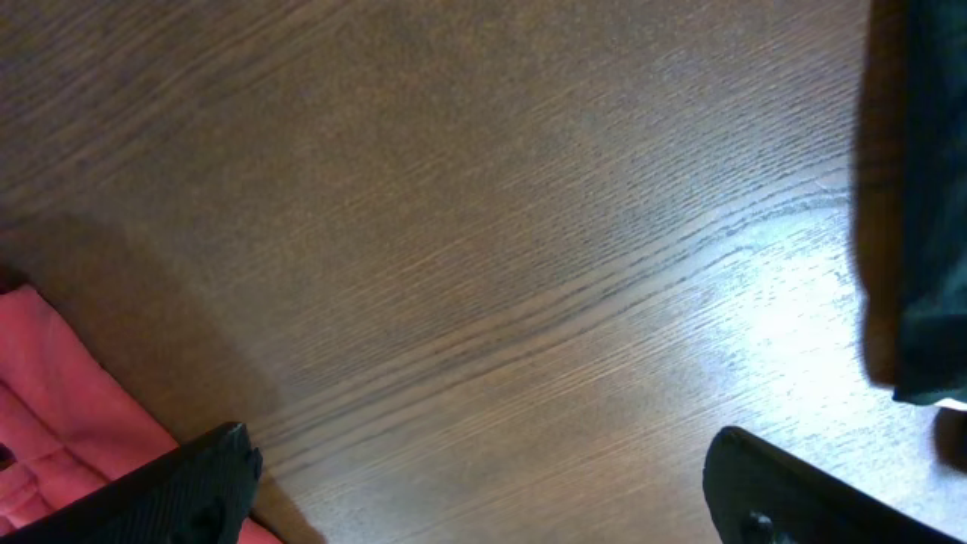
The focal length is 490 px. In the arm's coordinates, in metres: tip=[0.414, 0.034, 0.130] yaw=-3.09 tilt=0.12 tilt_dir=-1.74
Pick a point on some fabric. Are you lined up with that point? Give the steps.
Fabric: at (79, 432)
Spot straight below the gripper: (472, 256)
Error right in the image ≈ -0.169 m
Error up in the image ≈ -0.068 m
Image right, in the arm's axes = (cos(yaw), sin(yaw)) = (cos(-3.09), sin(-3.09)) = (-0.999, -0.052)
Image up, in the arm's axes = (-sin(yaw), cos(yaw)) = (0.052, -0.999)
Move = error right × image right + error up × image up = -0.169 × (-0.999, -0.052) + (-0.068) × (0.052, -0.999) = (0.165, 0.077) m
Goal = tip + move = (0.414, 0.034) + (0.165, 0.077) = (0.579, 0.111) m
Distance to move = √(0.165² + 0.077²) = 0.182 m
Lined up (within 0.02 m)? 0.182 ≥ 0.02, so no
